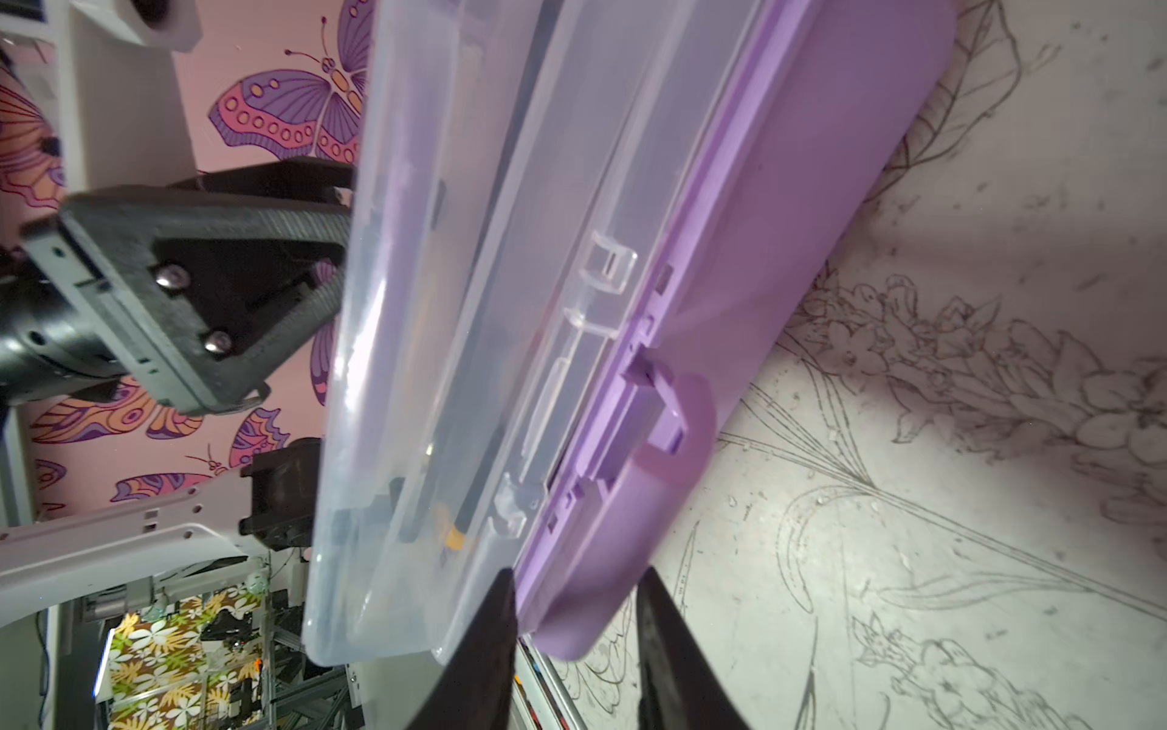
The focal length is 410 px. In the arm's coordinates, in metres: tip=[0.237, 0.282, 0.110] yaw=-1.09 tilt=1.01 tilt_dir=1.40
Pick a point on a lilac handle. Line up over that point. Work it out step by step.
Lilac handle: pixel (609, 584)
Spot straight below the gripper: (783, 513)
Offset right in the picture ≈ 0.010 m (measured in the arm's xy plane; from this camera angle, the point appears left of the landing spot)
Offset up in the picture ≈ 0.005 m (measured in the arm's xy plane; from this camera angle, the point appears below the landing spot)
Picture right, in the arm's axes = (cos(yaw), sin(yaw)) = (cos(-1.09), sin(-1.09)) = (0.462, -0.887)
Picture up, in the arm's axes = (-sin(yaw), cos(yaw)) = (0.887, 0.462)
Move = offset right · picture right + offset up · picture up = 0.010 · (0.462, -0.887) + 0.005 · (0.887, 0.462) = (0.009, -0.007) m
Target = tip + move = (0.237, 0.282) + (0.009, -0.007) = (0.246, 0.275) m
Distance to move = √(0.009² + (-0.007)²) = 0.011 m
Lined up to begin with (within 0.02 m)? 0.011 < 0.02, so yes
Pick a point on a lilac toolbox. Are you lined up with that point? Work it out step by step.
Lilac toolbox: pixel (622, 163)
Spot straight below the gripper: (783, 513)
Offset right in the picture ≈ 0.023 m (measured in the arm's xy plane; from this camera angle, the point appears left of the landing spot)
Offset up in the picture ≈ 0.084 m
Picture right, in the arm's axes = (cos(yaw), sin(yaw)) = (cos(-1.09), sin(-1.09)) = (0.462, -0.887)
Picture up, in the arm's axes = (-sin(yaw), cos(yaw)) = (0.887, 0.462)
Move = offset right · picture right + offset up · picture up = 0.023 · (0.462, -0.887) + 0.084 · (0.887, 0.462) = (0.085, 0.018) m
Target = tip + move = (0.237, 0.282) + (0.085, 0.018) = (0.322, 0.300) m
Distance to move = √(0.085² + 0.018²) = 0.087 m
Lined up (within 0.02 m)? 0.087 ≥ 0.02, so no
